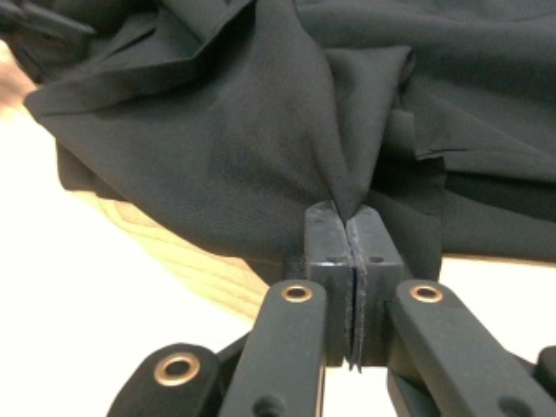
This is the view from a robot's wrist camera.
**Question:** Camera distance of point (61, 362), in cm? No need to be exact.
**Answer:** The camera is 17cm from point (61, 362).

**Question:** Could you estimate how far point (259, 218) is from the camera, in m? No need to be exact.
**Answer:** The camera is 0.15m from point (259, 218).

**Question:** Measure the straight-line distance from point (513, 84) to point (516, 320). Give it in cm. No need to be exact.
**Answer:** Looks like 13cm.

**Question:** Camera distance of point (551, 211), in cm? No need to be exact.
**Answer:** 18cm from the camera.

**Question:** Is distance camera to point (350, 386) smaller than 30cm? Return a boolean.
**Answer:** true

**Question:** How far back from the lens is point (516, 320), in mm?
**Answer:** It's 156mm away.

